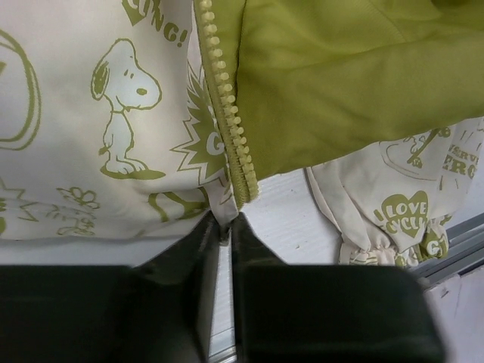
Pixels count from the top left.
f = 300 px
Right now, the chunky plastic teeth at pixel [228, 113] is six centimetres from the gripper tips.
